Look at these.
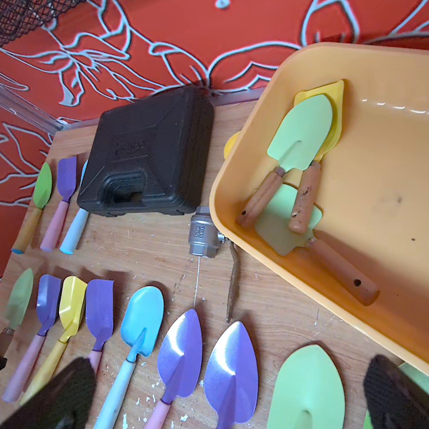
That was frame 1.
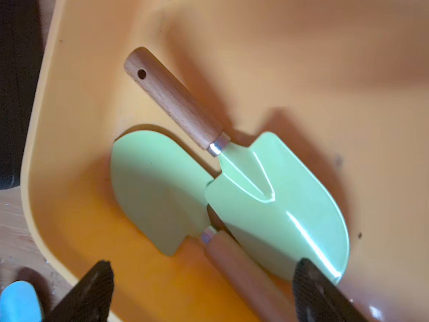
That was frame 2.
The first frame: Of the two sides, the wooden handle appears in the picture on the right.
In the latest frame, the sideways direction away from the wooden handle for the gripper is right.
